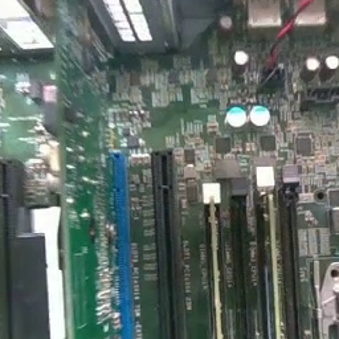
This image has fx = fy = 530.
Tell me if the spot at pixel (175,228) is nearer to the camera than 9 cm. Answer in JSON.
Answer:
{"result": false}
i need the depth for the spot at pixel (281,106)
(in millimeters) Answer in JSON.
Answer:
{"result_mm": 218}
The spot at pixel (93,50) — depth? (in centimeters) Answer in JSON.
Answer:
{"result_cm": 19}
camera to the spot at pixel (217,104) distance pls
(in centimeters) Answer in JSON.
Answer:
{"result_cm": 22}
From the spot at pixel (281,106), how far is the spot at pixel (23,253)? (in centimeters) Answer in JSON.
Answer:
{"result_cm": 12}
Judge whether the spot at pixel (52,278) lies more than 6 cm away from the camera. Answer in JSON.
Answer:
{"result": true}
